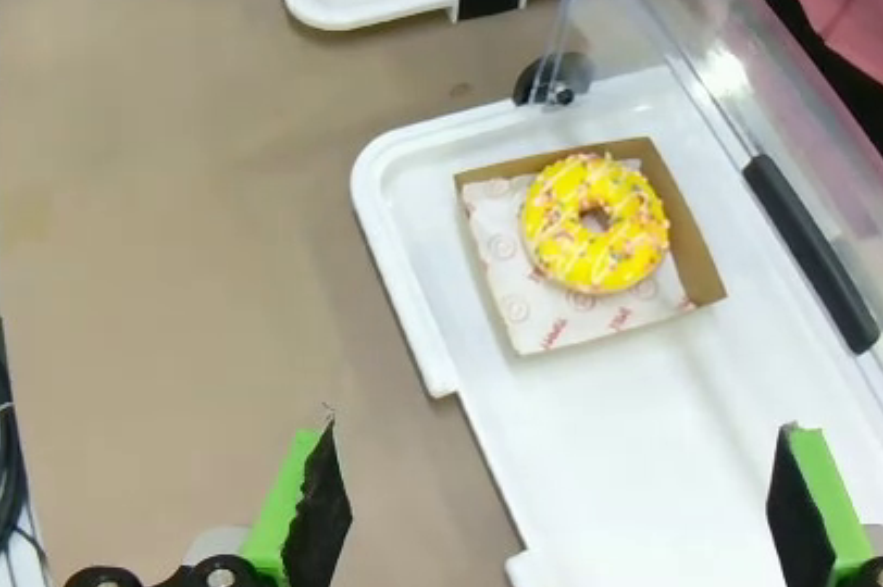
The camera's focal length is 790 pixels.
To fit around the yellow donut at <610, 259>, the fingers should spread 92 millimeters.
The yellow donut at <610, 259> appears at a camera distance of 482 millimeters.
